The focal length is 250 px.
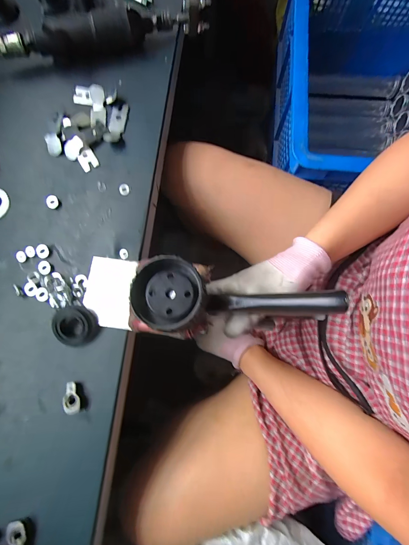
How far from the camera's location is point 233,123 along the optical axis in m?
0.737

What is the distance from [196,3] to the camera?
0.335 m

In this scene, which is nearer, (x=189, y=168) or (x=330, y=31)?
(x=189, y=168)

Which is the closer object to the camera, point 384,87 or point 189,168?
point 189,168

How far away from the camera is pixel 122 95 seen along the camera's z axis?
345mm

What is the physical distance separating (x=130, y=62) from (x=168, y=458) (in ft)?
1.745

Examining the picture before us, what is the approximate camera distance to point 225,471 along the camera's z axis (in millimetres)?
312

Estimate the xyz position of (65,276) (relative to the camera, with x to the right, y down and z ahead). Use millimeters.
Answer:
(-161, 5, 289)

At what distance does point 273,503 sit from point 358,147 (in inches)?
36.57

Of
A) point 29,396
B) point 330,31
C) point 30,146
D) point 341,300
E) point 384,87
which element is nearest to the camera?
point 341,300

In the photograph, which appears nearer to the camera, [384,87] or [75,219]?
[75,219]

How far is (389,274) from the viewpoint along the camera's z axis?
22.8 centimetres

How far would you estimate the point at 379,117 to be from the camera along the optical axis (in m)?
0.823

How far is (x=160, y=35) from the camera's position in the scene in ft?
1.162

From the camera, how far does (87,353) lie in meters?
0.270

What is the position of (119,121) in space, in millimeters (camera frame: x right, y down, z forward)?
(-111, -196, 334)

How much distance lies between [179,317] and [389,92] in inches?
39.89

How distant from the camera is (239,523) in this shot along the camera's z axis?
306 mm

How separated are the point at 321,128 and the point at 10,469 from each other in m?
1.033

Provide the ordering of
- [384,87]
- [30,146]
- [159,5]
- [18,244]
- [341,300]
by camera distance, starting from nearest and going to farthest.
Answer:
[341,300], [18,244], [30,146], [159,5], [384,87]

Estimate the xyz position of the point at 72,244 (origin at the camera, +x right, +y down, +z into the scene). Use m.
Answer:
(-0.156, -0.033, 0.297)

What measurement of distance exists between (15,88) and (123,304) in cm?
34.2

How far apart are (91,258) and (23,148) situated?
0.185 metres
